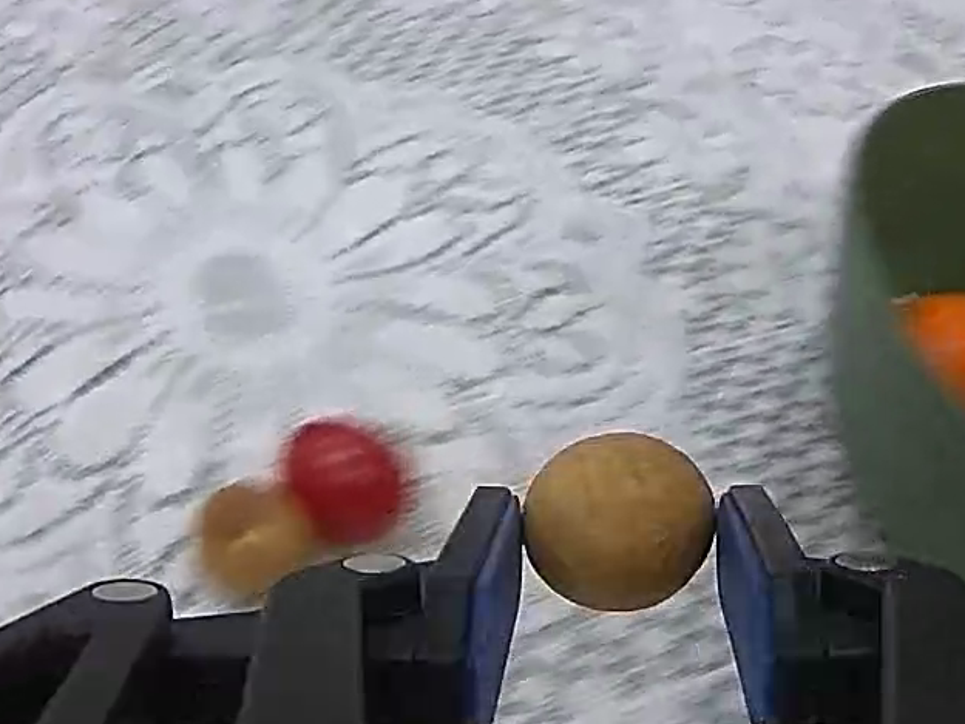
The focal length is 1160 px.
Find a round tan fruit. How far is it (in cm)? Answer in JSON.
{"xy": [619, 521], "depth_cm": 14.7}
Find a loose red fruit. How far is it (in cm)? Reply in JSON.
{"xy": [345, 479], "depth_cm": 25.8}
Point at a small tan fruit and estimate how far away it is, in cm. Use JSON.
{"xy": [249, 533], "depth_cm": 24.2}
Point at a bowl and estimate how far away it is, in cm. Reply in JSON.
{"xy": [913, 201], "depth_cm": 34.2}
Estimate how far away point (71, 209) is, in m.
0.34
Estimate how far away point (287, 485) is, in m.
0.26
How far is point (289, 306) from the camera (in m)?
0.33
